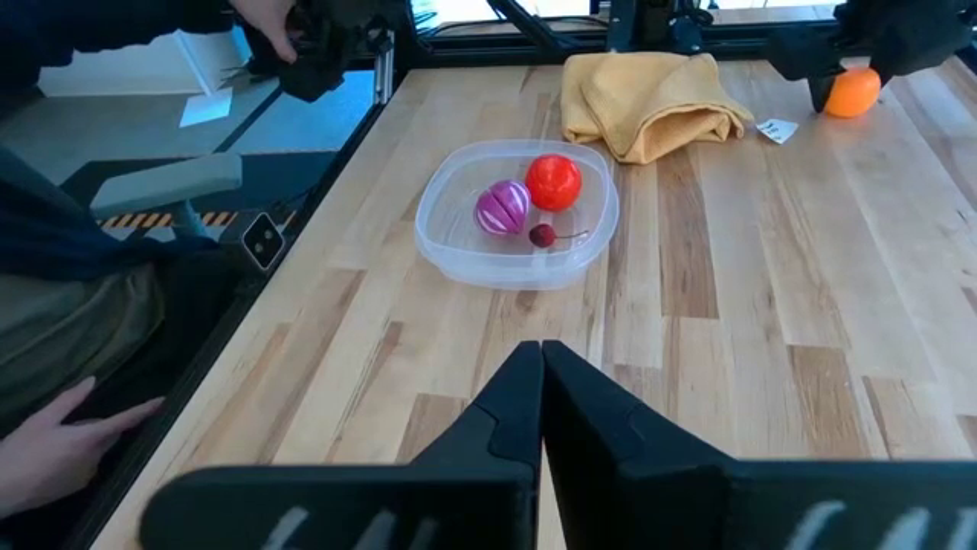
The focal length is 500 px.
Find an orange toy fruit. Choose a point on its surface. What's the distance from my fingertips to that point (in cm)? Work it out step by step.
Where the fingertips would meet: pixel (544, 360), depth: about 10.9 cm
Orange toy fruit: pixel (554, 182), depth: about 45.8 cm
Ahead = object depth - fingertip depth = 45.8 - 10.9 = 34.9 cm
Right of the fingertips: about 4.3 cm
Down from the fingertips: about -10.4 cm
Straight-line distance = sqrt(ahead^2 + right^2 + down^2) = sqrt(34.9^2 + 4.3^2 + (-10.4)^2) = 36.7 cm
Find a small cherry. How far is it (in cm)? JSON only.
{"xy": [544, 236], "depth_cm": 44.8}
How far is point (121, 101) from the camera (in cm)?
278.0
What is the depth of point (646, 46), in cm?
68.7
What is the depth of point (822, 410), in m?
0.332
